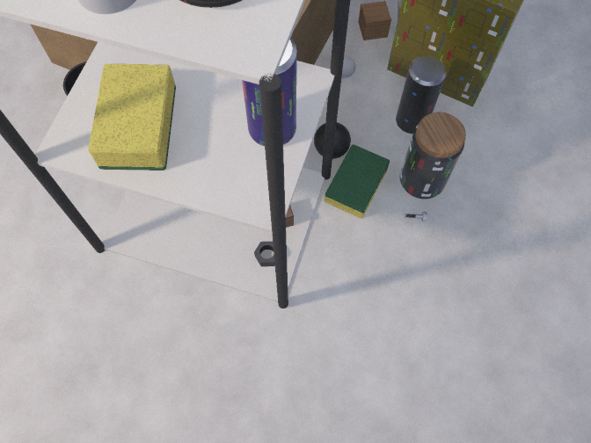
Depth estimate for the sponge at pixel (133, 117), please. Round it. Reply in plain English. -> Measured from the camera, the sponge at pixel (133, 117) is 64 centimeters away.
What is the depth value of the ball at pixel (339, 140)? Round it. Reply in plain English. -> The range from the camera to the ball at pixel (339, 140) is 91 centimeters.
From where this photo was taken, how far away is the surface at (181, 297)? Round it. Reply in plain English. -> The surface at (181, 297) lies at roughly 87 centimeters from the camera.
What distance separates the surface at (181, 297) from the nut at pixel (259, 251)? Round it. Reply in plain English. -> The straight-line distance between the surface at (181, 297) and the nut at pixel (259, 251) is 13 centimeters.
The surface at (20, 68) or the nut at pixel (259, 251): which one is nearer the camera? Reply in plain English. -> Between the surface at (20, 68) and the nut at pixel (259, 251), the one closer to the camera is the nut at pixel (259, 251).
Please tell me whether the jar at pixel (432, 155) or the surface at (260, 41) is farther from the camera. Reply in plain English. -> Depth comparison of the jar at pixel (432, 155) and the surface at (260, 41): the farther is the jar at pixel (432, 155).
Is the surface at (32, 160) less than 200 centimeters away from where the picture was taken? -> yes
